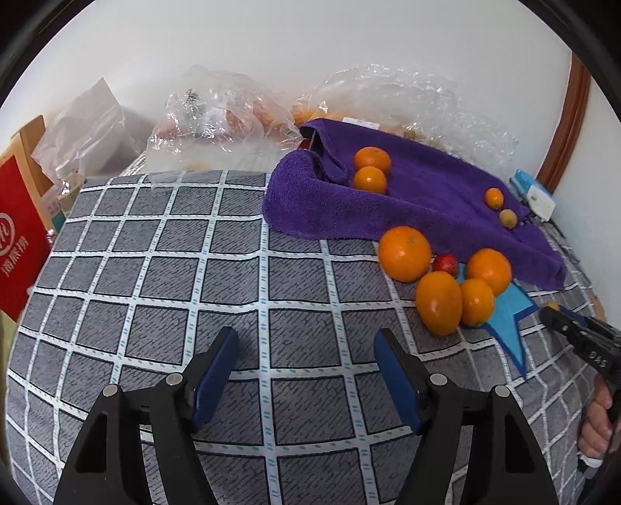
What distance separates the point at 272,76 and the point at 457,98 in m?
0.374

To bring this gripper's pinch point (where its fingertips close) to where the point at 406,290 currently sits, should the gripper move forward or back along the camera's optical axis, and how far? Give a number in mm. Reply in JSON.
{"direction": "forward", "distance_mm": 24}

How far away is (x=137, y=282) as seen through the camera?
12.7cm

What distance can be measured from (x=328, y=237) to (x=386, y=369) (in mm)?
105

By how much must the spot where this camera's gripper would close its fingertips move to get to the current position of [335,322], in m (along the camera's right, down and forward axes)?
(0.017, -0.005, 0.002)

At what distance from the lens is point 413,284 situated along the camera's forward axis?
15.8 cm

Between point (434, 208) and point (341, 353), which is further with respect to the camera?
point (434, 208)

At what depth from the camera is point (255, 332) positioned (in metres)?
0.120

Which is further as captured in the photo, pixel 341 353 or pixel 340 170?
pixel 340 170

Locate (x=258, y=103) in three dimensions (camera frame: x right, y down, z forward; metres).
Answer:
(-0.063, -0.215, 0.252)

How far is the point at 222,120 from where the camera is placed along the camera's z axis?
22.9 cm

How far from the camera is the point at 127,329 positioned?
0.107 m

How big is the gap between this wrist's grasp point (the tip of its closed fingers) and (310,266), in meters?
0.044

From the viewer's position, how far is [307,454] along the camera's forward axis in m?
0.083

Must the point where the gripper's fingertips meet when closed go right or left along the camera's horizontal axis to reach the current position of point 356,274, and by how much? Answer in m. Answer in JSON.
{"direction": "right", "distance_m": 0.033}

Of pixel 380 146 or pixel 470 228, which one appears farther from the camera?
pixel 380 146

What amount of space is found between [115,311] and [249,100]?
282mm

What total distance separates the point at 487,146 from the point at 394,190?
0.336m

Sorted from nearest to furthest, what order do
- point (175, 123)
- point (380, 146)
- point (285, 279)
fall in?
point (285, 279) → point (175, 123) → point (380, 146)

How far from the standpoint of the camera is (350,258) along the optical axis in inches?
6.56

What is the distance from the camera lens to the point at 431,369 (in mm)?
117

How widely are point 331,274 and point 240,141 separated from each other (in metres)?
0.185

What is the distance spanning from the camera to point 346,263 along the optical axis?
0.163m

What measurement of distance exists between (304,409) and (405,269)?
10.2 centimetres

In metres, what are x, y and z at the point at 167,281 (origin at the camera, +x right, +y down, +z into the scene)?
(-0.088, 0.007, 0.132)

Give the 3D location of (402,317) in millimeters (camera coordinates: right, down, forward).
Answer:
(60, 30, 140)

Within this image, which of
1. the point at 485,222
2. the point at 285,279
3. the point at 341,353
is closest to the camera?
the point at 341,353
